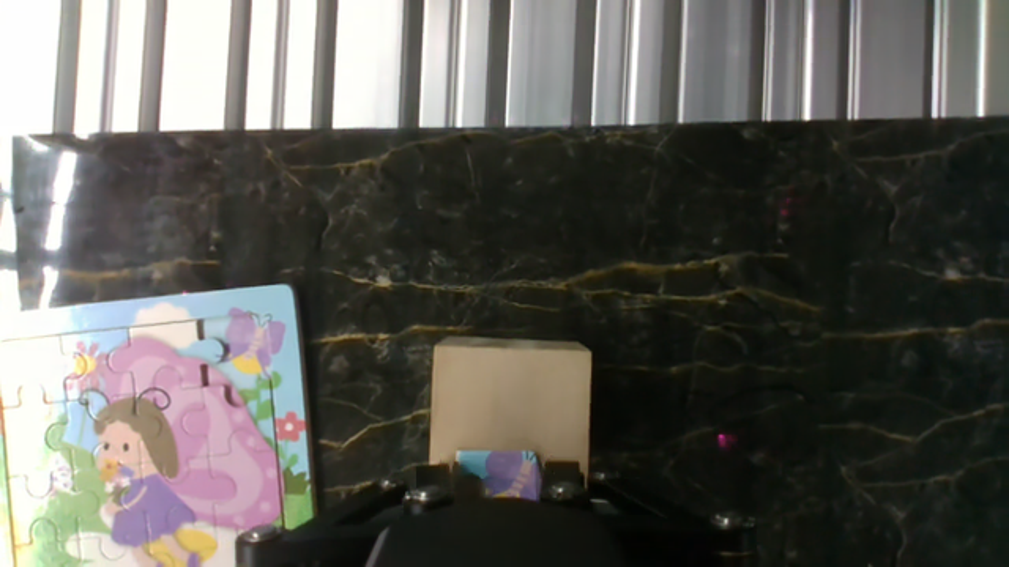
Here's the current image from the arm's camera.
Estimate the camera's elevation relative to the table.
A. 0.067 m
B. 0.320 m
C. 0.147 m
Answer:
B.
